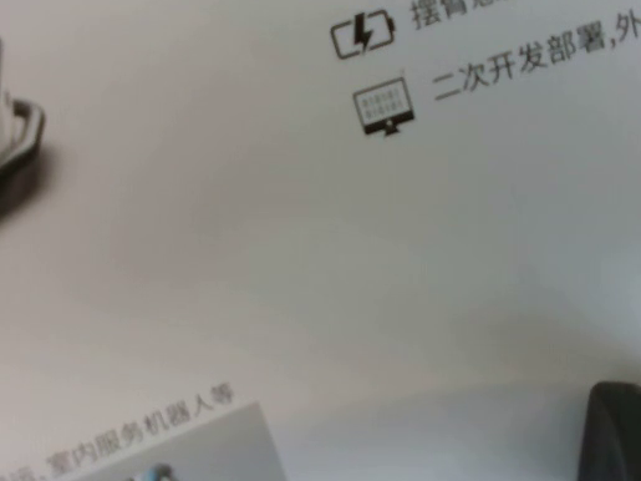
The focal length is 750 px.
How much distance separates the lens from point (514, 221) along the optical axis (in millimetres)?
113

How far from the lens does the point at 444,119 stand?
10.9 centimetres

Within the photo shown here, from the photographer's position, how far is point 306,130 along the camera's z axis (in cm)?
10.7

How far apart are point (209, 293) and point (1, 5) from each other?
0.048m

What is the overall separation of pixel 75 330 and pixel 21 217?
1.7 centimetres

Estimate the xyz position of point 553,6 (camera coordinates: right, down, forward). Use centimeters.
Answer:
(3.4, -3.4, 10.9)

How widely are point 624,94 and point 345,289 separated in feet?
0.167

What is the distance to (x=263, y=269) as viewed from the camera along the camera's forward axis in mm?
108

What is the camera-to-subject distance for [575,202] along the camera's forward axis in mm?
113

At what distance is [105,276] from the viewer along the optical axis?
106 millimetres

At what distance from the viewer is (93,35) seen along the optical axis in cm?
10.4

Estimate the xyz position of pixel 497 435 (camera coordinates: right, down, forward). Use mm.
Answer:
(27, 30, 113)

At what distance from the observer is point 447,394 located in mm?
113

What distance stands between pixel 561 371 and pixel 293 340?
0.041 metres

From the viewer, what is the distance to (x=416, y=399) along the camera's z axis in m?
0.113

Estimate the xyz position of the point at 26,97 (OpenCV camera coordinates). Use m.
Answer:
(-0.039, -0.019, 0.104)

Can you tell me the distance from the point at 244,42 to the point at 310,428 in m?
0.056
